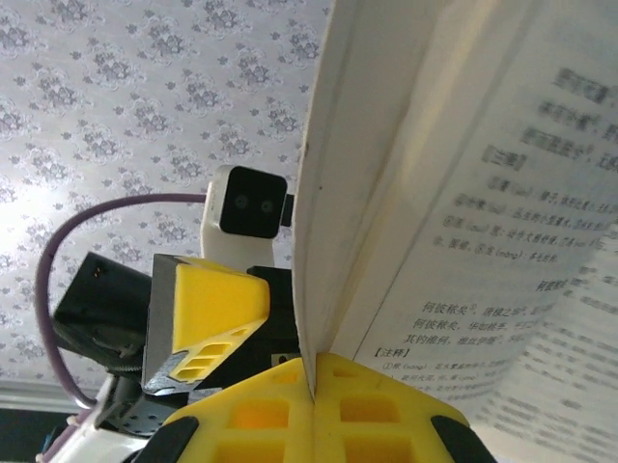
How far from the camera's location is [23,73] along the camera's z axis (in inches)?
20.63

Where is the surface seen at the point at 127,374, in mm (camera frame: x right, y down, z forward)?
(-134, 105, 275)

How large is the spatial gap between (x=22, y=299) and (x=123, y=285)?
54.7 centimetres

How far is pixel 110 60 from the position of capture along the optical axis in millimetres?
536

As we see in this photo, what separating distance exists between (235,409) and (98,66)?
2.012 ft

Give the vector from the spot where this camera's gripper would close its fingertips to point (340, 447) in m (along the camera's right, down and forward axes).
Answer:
(0.003, -0.003, -0.037)

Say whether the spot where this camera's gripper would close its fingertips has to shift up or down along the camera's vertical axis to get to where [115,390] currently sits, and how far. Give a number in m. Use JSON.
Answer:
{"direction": "down", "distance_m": 0.092}

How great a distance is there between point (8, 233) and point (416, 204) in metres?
0.717

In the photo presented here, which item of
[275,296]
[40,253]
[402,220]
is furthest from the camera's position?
[40,253]

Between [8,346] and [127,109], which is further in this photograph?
[8,346]

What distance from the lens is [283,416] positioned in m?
0.071

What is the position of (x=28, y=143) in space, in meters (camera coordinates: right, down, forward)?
(-0.421, -0.133, 0.557)

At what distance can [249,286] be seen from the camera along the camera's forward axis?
0.464 ft

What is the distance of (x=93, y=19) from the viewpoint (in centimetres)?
51.4

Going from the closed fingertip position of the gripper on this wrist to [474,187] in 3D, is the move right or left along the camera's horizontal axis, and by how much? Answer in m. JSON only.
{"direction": "right", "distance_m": 0.043}

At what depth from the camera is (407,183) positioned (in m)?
0.094

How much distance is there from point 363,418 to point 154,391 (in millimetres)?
124

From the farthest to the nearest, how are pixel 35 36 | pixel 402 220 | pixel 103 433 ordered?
pixel 35 36
pixel 103 433
pixel 402 220

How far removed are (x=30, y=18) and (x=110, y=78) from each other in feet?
0.372

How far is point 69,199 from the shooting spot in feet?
1.956

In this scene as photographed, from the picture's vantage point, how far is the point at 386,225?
0.316 ft

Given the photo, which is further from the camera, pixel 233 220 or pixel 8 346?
pixel 8 346

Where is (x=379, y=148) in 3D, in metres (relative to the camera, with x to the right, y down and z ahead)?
(0.016, -0.019, 0.084)

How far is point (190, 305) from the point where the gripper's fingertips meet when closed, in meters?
0.062

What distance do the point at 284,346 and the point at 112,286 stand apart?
0.392 feet

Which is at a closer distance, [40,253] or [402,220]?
[402,220]

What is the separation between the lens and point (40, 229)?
1.985 feet
